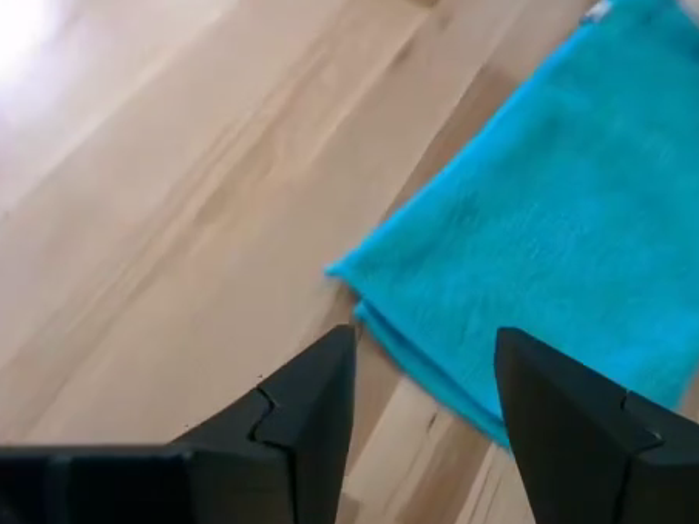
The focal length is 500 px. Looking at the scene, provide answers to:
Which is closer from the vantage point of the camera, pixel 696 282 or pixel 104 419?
pixel 104 419

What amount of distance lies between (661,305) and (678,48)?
7.13 inches

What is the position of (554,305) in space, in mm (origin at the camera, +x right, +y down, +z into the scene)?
(95, 20, 225)

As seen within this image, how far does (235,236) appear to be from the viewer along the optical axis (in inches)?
8.92

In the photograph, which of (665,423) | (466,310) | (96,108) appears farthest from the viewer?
(96,108)

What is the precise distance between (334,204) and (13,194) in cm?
13.8

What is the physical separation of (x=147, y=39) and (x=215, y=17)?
38mm

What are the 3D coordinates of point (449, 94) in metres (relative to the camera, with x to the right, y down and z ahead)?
(0.055, -0.092, 0.271)

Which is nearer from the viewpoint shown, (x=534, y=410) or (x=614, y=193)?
(x=534, y=410)

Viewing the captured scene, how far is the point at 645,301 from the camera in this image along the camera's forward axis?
0.229 metres

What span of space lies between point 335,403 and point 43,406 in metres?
0.159

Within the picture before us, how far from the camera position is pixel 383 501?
18.7cm

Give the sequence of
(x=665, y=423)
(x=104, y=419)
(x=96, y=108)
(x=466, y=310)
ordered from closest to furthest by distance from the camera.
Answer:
(x=665, y=423)
(x=104, y=419)
(x=466, y=310)
(x=96, y=108)

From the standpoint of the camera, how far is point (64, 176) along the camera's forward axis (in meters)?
0.231

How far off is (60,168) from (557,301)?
0.233 metres

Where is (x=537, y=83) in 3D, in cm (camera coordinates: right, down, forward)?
(10.6, -10.0, 27.4)

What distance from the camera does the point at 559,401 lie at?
0.236 ft

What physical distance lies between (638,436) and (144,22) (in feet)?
0.970

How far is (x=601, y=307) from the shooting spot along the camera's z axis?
226 mm

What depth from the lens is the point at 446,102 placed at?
26.9 centimetres

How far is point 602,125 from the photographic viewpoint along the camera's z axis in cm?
26.8

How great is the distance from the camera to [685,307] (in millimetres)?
229

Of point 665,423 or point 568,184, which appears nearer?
point 665,423
